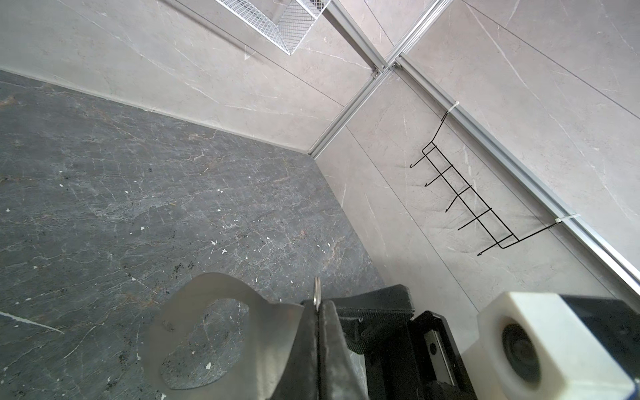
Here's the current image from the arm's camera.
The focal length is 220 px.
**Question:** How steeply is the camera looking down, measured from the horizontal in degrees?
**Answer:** Approximately 29 degrees.

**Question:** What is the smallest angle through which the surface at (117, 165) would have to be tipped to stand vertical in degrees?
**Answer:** Approximately 90 degrees.

